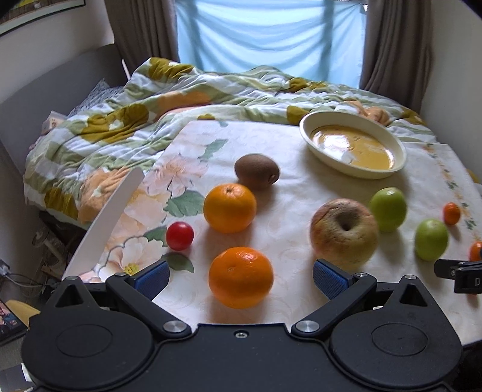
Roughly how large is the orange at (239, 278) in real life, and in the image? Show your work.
Actual size ≈ 5.7 cm
Edges: (208, 278), (273, 278)
Size in the image = 273 − 208 = 65 px
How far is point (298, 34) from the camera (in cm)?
110.8
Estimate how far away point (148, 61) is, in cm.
92.5
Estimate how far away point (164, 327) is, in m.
0.059
